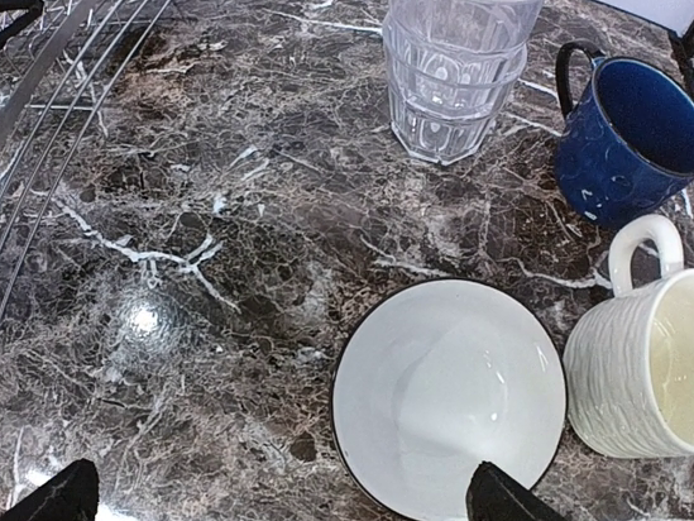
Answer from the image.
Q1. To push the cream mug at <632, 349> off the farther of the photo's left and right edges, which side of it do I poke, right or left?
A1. Right.

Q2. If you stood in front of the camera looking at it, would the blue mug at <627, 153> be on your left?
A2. Yes.

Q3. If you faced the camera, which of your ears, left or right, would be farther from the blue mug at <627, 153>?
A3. Right.

